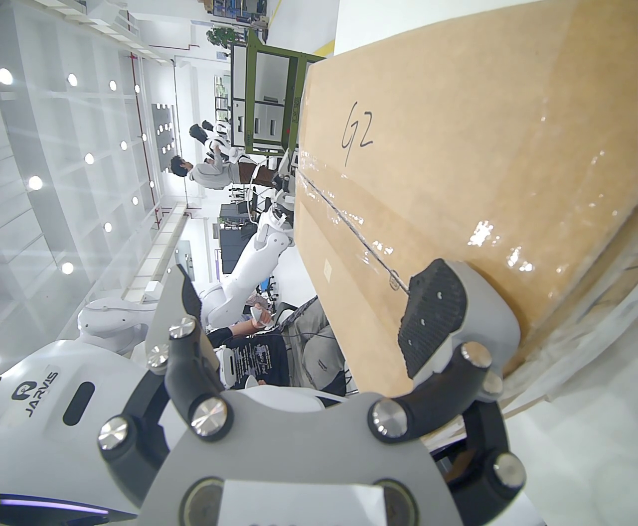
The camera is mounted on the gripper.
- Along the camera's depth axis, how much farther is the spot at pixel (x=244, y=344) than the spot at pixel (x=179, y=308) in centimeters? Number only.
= 92.1
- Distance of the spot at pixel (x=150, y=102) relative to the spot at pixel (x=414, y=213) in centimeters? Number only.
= 746.3
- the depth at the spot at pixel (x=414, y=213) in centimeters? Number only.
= 11.6
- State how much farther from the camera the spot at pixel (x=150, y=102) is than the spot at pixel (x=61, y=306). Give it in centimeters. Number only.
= 163.3
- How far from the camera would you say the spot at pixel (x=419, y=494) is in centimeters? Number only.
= 4.4
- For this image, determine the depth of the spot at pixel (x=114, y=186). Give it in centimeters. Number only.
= 487.6
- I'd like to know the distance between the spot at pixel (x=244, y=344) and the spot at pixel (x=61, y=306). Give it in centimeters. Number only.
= 489.6
